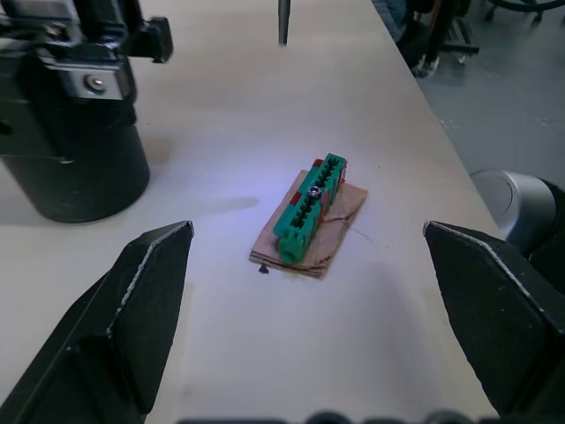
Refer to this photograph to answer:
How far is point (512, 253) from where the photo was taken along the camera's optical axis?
0.239 feet

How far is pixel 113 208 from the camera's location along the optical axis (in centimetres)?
13.2

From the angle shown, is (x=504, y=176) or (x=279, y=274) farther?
(x=504, y=176)

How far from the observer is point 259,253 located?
0.123 meters

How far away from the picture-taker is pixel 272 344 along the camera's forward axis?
101 mm

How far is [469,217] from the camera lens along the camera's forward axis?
13.7cm

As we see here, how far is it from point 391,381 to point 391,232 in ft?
0.180

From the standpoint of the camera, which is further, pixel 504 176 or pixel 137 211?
pixel 504 176

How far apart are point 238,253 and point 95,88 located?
0.067 m

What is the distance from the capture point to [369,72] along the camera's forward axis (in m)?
0.221

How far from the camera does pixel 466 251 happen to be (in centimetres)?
8.0

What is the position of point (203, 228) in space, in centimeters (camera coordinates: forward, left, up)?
(13.1, 2.9, -0.8)

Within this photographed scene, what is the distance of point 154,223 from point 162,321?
0.059 metres

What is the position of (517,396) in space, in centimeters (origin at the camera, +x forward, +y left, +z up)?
(6.4, -4.5, -3.6)

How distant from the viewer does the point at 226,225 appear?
5.22 inches

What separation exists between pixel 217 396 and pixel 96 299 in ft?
0.150

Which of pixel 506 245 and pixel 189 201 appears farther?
pixel 189 201

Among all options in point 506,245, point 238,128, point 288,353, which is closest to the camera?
point 506,245

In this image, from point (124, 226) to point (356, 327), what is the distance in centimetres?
9.0

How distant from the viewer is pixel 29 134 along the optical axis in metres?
0.095

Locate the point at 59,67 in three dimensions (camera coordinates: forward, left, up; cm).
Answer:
(9.1, 5.9, 3.7)

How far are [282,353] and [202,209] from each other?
6.4cm

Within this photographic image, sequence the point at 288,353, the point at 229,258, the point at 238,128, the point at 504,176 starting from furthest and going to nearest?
1. the point at 504,176
2. the point at 238,128
3. the point at 229,258
4. the point at 288,353
